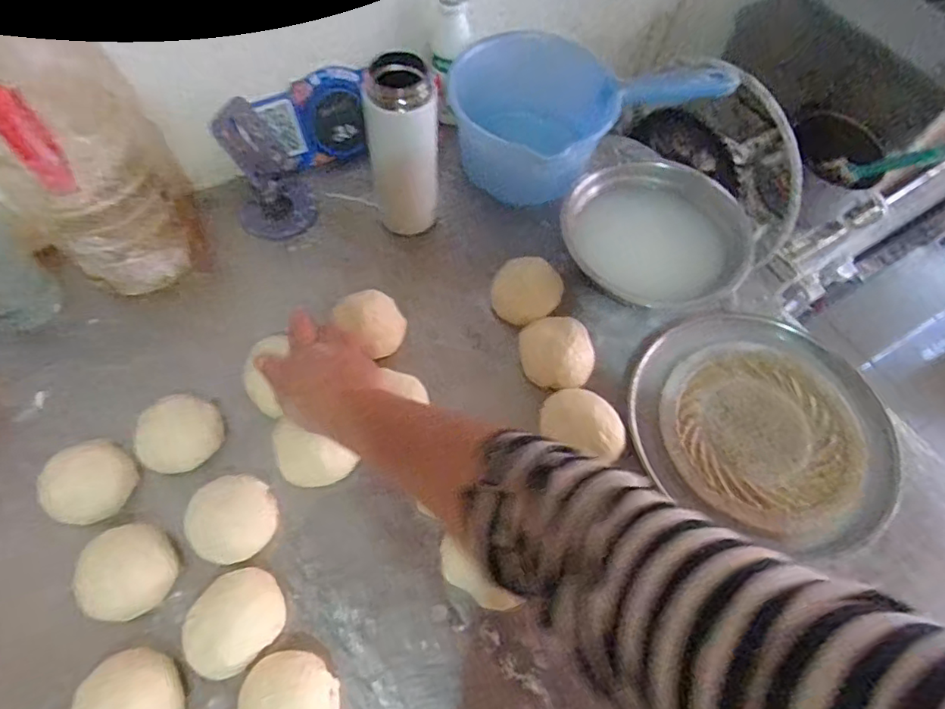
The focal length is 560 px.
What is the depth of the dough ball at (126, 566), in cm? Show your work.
Edges: (73, 572), (179, 572)
Physical span: about 8.1 cm
Apparent span = 179 - 73 = 106 px
Depth = focal length * physical span / apparent span = 560 * 8.1 / 106 = 42.8 cm
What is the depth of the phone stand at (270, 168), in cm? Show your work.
Edges: (239, 97), (287, 239)
Physical span: about 15.9 cm
Apparent span = sqrt((287 - 239)^2 + (239 - 97)^2) = 150 px
Depth = focal length * physical span / apparent span = 560 * 15.9 / 150 = 59.4 cm
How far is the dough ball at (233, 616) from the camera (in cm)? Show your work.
Edges: (188, 666), (275, 579)
Physical span: about 9.1 cm
Apparent span = sqrt((275 - 188)^2 + (666 - 579)^2) = 123 px
Depth = focal length * physical span / apparent span = 560 * 9.1 / 123 = 41.4 cm
